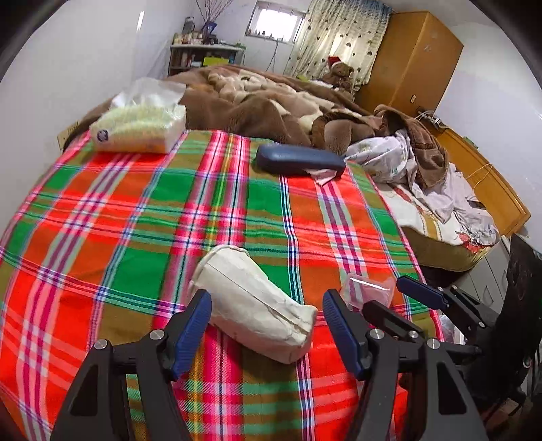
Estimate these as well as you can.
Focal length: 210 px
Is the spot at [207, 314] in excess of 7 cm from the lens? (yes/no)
Yes

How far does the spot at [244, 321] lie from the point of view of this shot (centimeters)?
Approx. 11.6 cm

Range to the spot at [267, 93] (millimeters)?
Approx. 592 mm

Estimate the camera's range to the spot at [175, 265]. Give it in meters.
Approx. 0.156 m

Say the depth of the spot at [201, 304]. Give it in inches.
Approx. 3.9 in

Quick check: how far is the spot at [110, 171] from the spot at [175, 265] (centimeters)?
Approx. 17.2 cm

